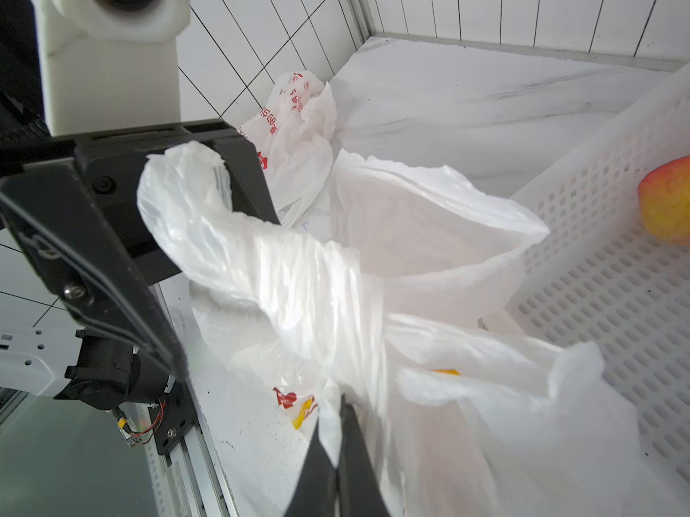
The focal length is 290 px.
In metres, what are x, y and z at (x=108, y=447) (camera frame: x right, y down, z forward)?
(-0.385, 0.287, 0.454)

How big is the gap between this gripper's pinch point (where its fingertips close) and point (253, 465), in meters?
0.335

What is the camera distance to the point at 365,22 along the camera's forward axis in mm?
684

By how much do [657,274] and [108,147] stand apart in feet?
1.355

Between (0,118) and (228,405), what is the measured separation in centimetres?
36.5

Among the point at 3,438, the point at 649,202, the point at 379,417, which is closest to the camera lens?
the point at 379,417

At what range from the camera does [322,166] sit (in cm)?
50.7

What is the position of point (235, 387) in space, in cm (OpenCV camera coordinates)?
(-15.8, 17.3, 41.1)

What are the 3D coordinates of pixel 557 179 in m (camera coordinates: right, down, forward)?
(0.177, -0.062, 0.248)

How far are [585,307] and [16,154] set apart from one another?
0.401 metres

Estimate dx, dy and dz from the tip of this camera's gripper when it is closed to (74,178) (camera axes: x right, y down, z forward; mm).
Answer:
(-91, -77, 2)

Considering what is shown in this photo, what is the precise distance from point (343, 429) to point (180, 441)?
453 mm

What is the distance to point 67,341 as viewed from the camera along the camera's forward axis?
335 mm

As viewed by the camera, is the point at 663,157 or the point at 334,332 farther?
the point at 663,157

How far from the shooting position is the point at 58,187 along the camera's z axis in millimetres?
94

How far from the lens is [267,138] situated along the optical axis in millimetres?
507

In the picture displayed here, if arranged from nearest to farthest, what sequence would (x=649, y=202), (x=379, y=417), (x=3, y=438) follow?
(x=379, y=417)
(x=649, y=202)
(x=3, y=438)

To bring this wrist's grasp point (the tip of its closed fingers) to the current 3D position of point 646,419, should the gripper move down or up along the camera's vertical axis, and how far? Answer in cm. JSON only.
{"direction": "down", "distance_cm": 6.8}

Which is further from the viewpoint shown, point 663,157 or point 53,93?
point 663,157

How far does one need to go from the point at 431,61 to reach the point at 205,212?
0.587 metres

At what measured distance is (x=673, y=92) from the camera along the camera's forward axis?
23.5 cm

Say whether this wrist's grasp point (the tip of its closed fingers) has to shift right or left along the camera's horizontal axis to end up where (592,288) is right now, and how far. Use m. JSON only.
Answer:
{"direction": "right", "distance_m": 0.240}

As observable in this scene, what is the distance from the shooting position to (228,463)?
36.5cm

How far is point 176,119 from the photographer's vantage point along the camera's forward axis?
0.475 feet

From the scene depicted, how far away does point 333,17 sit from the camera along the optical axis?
25.27 inches

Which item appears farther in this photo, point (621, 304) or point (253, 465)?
point (253, 465)
